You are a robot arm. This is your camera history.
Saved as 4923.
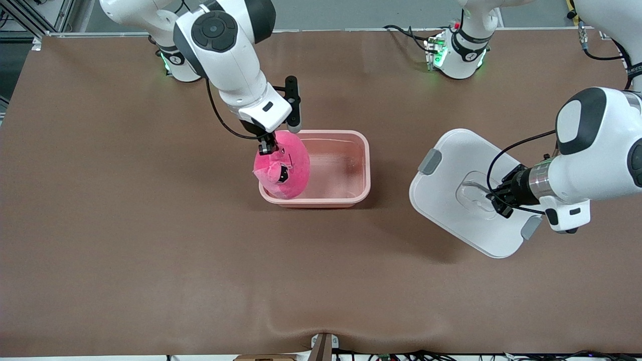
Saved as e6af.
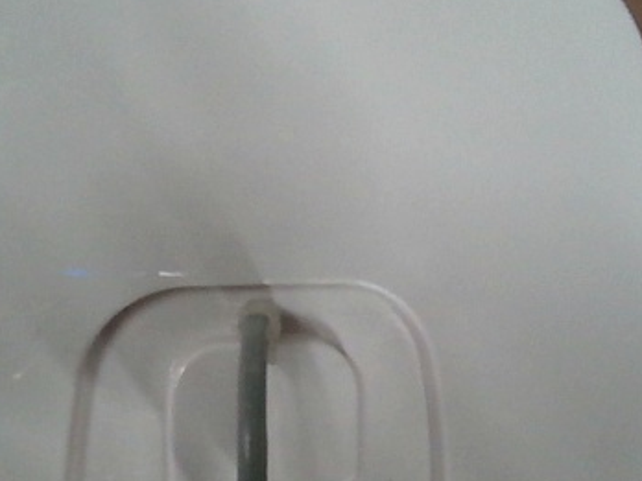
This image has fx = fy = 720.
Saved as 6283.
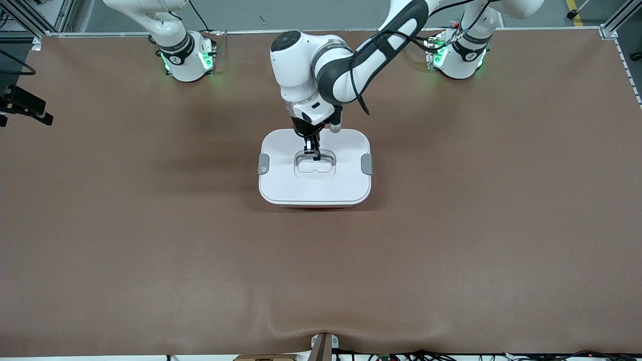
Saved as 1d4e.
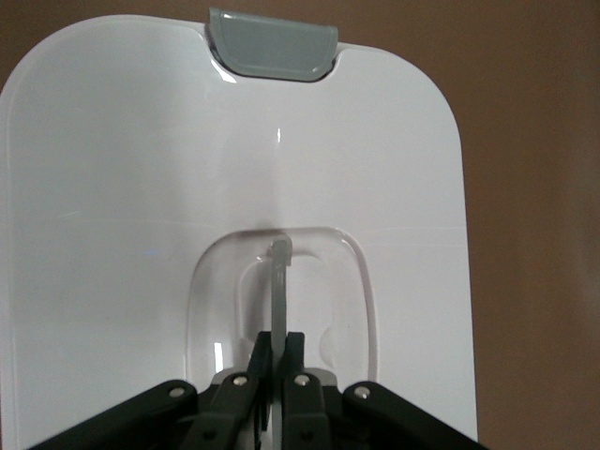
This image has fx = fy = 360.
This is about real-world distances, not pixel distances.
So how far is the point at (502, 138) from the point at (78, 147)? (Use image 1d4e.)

approx. 43.1 centimeters

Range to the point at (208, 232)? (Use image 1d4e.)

approx. 17.3 centimeters

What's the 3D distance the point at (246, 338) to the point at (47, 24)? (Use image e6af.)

approx. 8.7 centimeters

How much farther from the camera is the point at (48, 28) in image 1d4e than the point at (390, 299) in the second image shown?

8.8 centimeters

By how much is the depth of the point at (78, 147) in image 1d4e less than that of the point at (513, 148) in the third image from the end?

4.3 centimeters

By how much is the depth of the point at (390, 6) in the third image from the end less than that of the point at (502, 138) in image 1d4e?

23.1 centimeters

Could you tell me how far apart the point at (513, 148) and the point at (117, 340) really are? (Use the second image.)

approx. 11.6 centimeters

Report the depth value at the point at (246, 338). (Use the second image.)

approx. 16.7 centimeters

